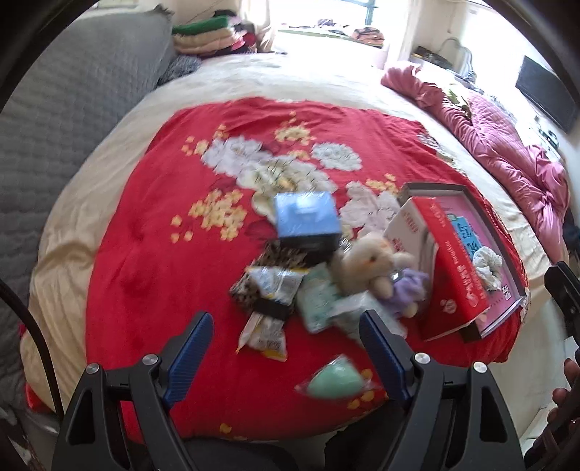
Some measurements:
What depth does the camera see the spot at pixel (397,269) at? Tell me briefly. Maybe 20.0 centimetres.
What's the depth of the spot at pixel (433,110) in this frame? Answer in a sentence. It's 71.6 centimetres away.
How far apart are the spot at pixel (228,283) and the spot at pixel (308,338) in real space, point to point? Answer in a sentence. My estimate is 11.8 centimetres.
